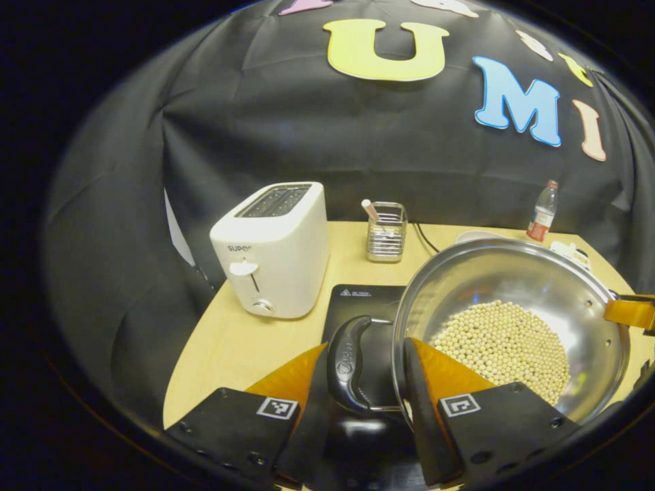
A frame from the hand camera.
Q: How far does the steel pot near (508, 286) lie from the point of view of this shot? No need to be exact. Answer in a sentence.
A: The depth is 192 mm.
Q: The white toaster near (273, 249) and point (338, 392): which of them is farther from the lens? Answer in a sentence.
A: The white toaster near (273, 249) is further.
Q: Camera-to-point (321, 278) range? No need to be exact. Answer in a sentence.
A: That's 395 mm.
Q: For this image, determine the depth of the black cooktop near (355, 307). No need to be exact. Tell me briefly.
A: About 285 mm.
Q: camera to point (448, 125) distance pls
No need to be exact. Tell me briefly.
A: About 423 mm.
Q: Which would the camera see as farther away: point (436, 100) or point (518, 384)? Tell me briefly.
A: Farther: point (436, 100)
